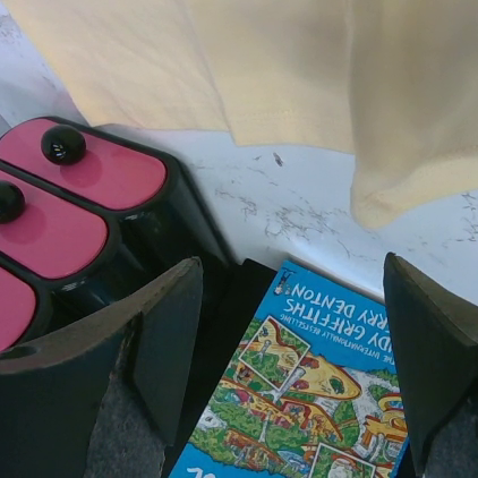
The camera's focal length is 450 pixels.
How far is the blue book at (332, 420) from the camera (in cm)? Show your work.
Real size: about 13.0 cm
Edges: (227, 365), (400, 455)
Size in pixels = sqrt((400 - 227)^2 + (455 - 365)^2) = 195 px
Distance = focal length * real size / size in pixels = 450 * 13.0 / 195 = 30.0 cm
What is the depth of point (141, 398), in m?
0.09
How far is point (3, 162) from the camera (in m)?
0.36
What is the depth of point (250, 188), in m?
0.30
